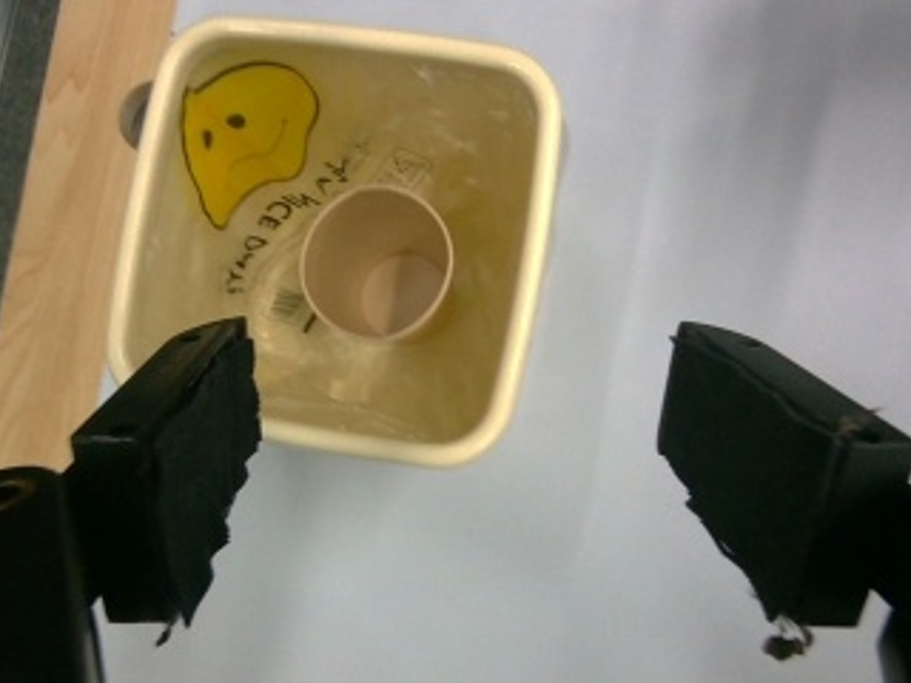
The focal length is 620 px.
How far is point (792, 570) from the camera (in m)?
0.074
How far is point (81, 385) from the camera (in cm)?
41.6
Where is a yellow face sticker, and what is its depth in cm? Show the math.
Location: (240, 135)
Endpoints: (188, 169), (314, 97)
Size in the image = sqrt((314 - 188)^2 + (169 - 97)^2) = 145 px
Real size: about 6.6 cm
Depth = focal length * real size / size in the image = 620 * 6.6 / 145 = 28.2 cm
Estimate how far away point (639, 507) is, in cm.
35.3
